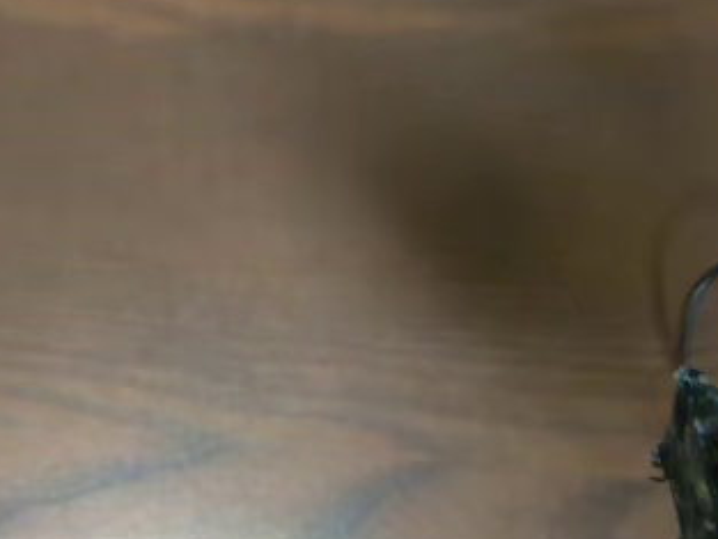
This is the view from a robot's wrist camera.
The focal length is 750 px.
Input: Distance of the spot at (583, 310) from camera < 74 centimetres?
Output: yes
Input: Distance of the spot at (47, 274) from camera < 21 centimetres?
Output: no
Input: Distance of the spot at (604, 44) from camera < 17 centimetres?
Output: no
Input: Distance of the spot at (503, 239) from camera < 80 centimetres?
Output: yes
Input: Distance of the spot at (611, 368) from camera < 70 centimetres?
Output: yes
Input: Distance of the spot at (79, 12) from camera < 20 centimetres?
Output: no
